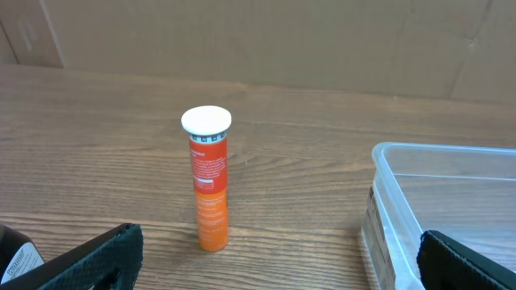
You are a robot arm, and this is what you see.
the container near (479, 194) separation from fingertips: 0.287m
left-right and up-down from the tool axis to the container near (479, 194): right by 0.205m and down by 0.109m
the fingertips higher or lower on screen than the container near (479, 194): lower
